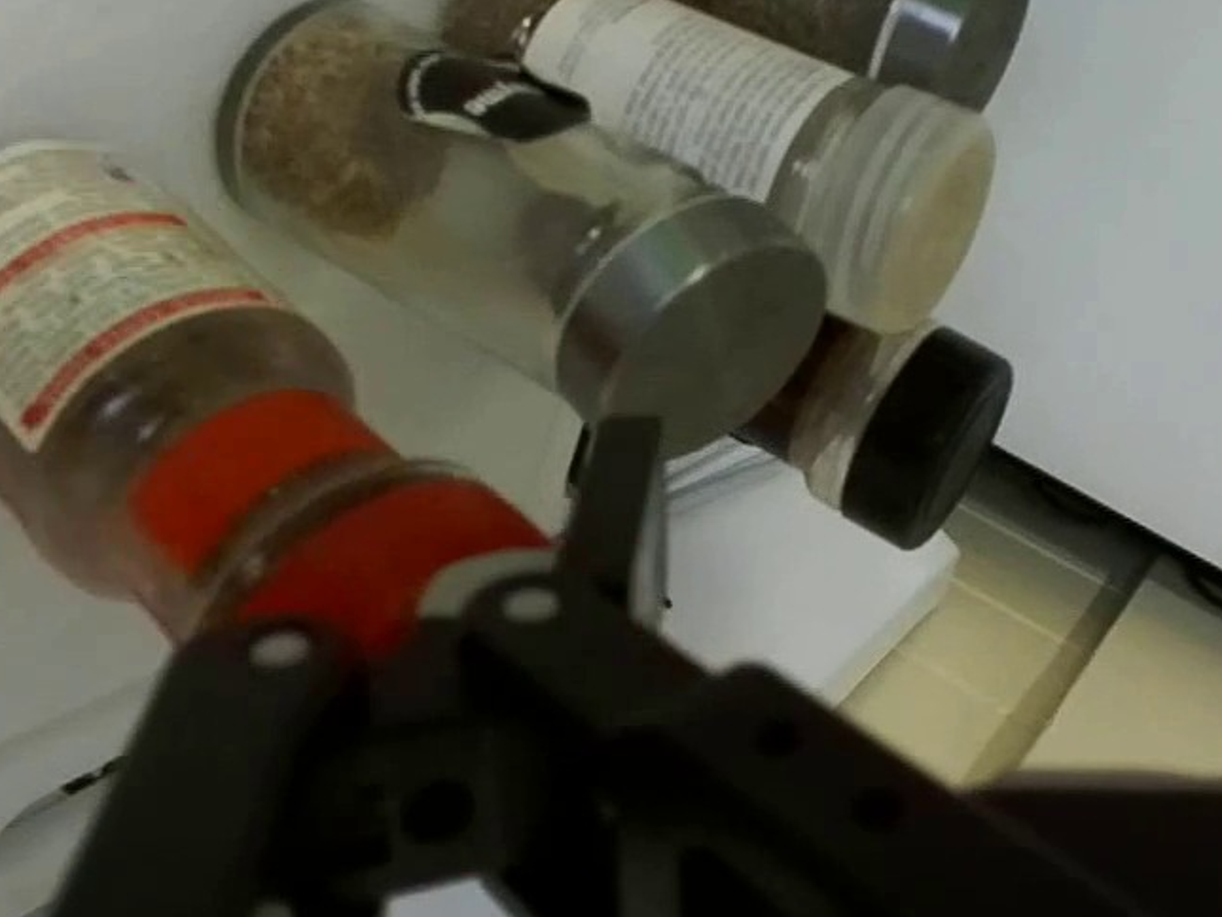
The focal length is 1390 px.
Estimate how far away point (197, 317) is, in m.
0.177
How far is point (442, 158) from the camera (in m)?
0.213
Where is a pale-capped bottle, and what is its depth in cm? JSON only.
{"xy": [766, 127], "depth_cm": 24.6}
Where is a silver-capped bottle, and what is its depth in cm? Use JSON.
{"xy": [499, 201], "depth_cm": 20.8}
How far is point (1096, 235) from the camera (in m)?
0.699
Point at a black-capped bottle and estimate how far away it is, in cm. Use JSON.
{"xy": [906, 431], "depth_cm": 29.7}
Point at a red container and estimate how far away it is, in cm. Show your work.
Position in the image: (101, 376)
Endpoints: (54, 569), (292, 307)
Apparent span = √((292 - 54)² + (569 - 307)²) = 354 px
Real span ≈ 4.3 cm
Distance from the camera = focal length × real span / apparent span = 1390 × 4.3 / 354 = 16.9 cm
